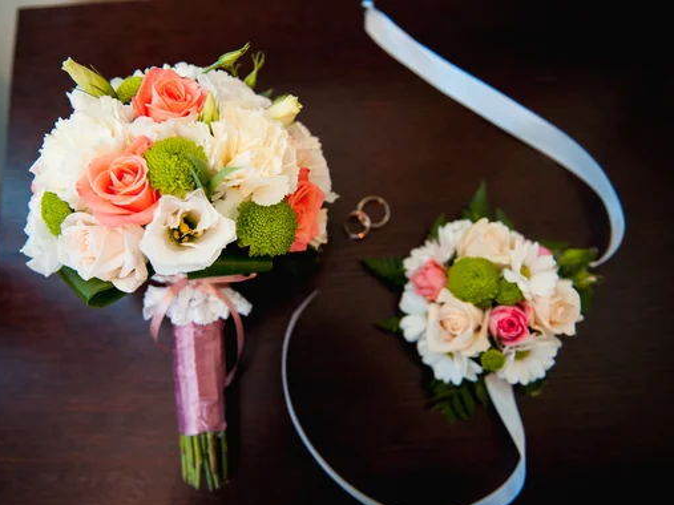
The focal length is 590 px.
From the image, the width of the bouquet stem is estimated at 1.5 in.
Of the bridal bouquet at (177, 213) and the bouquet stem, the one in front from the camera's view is the bridal bouquet.
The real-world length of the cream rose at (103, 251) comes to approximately 2.2 in.
